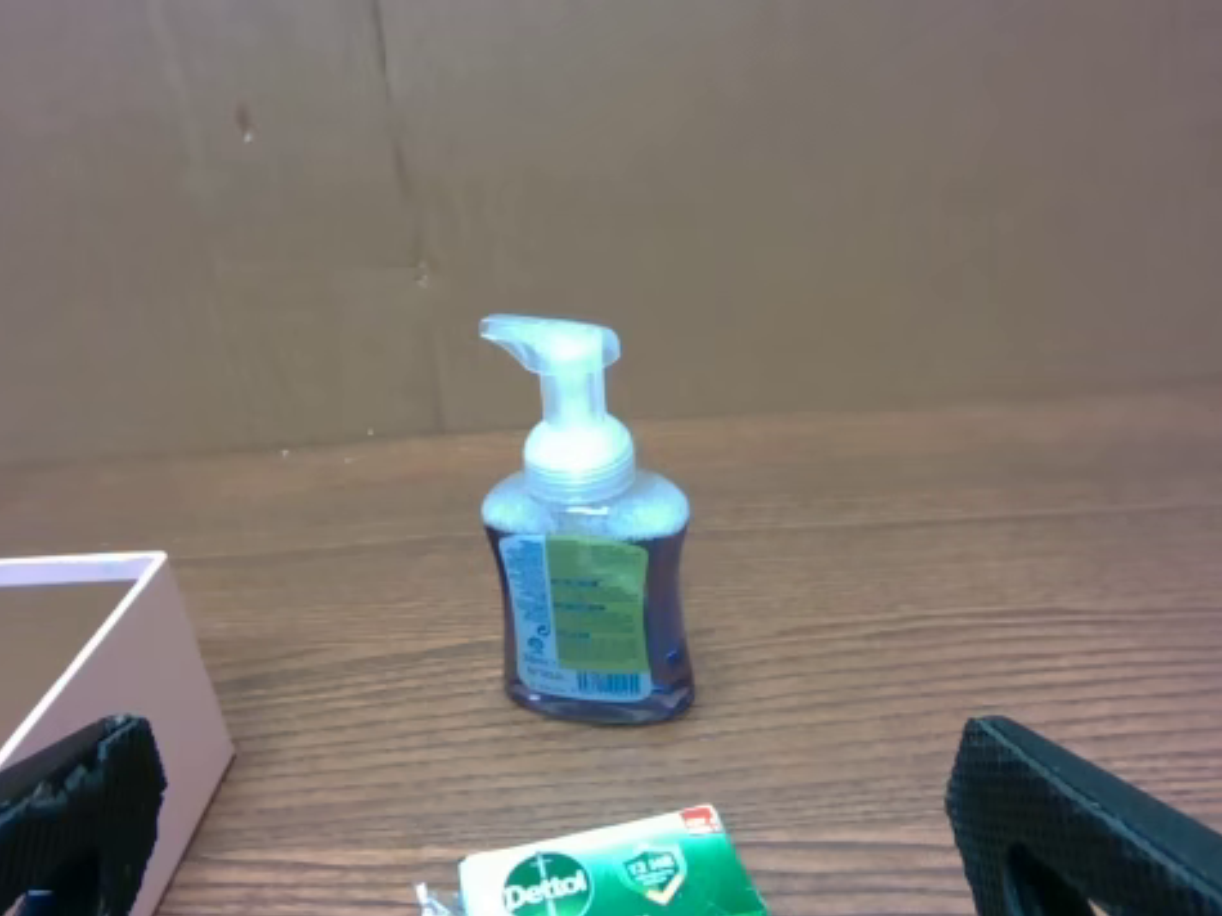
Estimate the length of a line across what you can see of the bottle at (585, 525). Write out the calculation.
Real size ≈ 16.5 cm
Edge pixels: (579, 323), (591, 721)
Size in pixels = √((591 - 579)² + (721 - 323)²) = 398 px
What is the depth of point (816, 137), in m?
0.534
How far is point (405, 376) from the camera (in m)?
0.620
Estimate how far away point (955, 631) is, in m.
0.386
